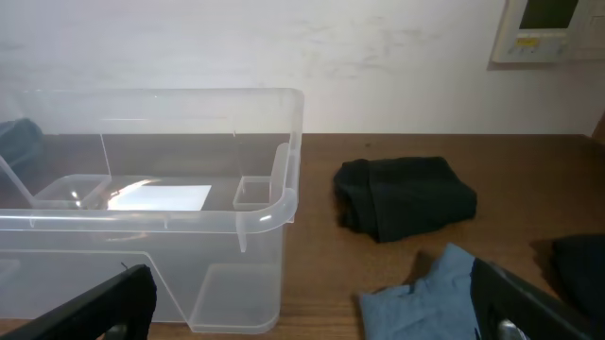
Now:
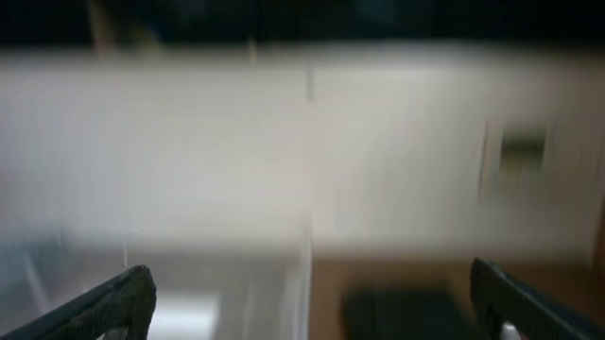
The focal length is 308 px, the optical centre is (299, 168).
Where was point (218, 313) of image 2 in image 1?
[210, 185]
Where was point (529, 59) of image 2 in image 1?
out of view
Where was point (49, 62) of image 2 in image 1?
out of view
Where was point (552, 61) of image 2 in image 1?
out of view
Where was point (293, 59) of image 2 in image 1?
out of view
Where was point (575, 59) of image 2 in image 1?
out of view
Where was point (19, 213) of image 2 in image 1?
out of view
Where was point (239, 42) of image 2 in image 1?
out of view
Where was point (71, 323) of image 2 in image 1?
on the gripper
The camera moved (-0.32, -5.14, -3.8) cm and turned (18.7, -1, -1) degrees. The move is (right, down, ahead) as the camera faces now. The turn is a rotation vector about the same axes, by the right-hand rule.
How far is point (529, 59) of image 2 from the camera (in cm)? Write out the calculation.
In image 1: out of view, so can't triangulate
Estimated depth ≈ 54.2 cm
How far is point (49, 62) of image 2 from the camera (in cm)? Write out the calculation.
In image 1: out of view, so can't triangulate
Estimated depth ≈ 60.0 cm
